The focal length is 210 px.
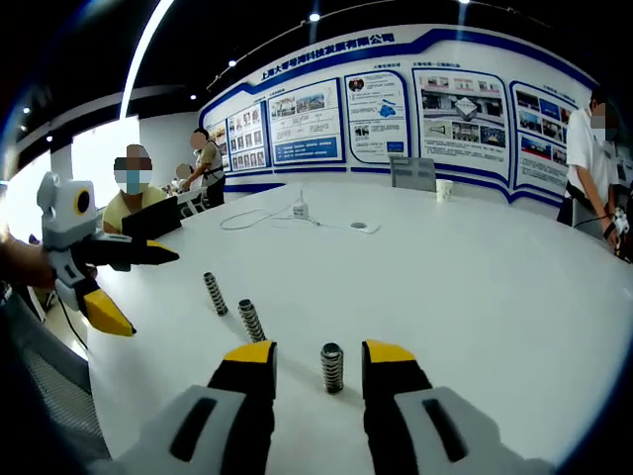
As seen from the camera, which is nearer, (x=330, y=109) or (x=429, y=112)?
(x=429, y=112)

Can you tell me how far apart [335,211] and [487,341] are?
52.3 centimetres

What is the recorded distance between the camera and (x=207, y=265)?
355 millimetres

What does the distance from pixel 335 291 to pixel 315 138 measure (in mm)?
2475

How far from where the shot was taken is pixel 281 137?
2.594 meters

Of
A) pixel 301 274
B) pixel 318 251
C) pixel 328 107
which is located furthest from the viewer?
pixel 328 107

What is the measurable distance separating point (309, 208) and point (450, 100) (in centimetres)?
187.2

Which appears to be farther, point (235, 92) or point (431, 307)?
point (235, 92)

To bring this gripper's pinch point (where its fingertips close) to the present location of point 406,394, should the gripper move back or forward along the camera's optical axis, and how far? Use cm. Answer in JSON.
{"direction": "back", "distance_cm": 6.8}

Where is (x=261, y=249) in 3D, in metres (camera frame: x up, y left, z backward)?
(-0.010, 0.118, -0.405)

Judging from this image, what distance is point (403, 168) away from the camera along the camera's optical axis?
5.365ft

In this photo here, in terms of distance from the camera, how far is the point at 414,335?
185mm

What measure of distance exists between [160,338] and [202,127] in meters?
5.052

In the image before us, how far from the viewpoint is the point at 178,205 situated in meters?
1.917

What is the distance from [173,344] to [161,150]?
4831 millimetres

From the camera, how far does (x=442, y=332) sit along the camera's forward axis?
182 millimetres

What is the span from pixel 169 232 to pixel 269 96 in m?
2.773

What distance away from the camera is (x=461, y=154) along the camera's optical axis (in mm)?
1498

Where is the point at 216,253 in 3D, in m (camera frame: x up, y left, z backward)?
(-0.019, 0.222, -0.403)

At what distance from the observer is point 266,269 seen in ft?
1.092

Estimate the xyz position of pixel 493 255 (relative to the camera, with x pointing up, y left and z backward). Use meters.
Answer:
(-0.021, -0.339, -0.304)

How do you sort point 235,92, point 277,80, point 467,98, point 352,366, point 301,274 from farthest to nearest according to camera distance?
point 235,92
point 277,80
point 467,98
point 301,274
point 352,366

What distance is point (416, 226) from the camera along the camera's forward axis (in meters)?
0.468

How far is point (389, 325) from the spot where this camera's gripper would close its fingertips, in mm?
109

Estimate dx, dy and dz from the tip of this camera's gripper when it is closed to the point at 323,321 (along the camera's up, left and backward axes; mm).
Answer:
(-23, 0, -96)

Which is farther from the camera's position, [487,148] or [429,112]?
[429,112]

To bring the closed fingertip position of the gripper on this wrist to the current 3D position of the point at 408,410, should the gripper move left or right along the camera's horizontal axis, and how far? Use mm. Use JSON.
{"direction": "right", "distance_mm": 25}
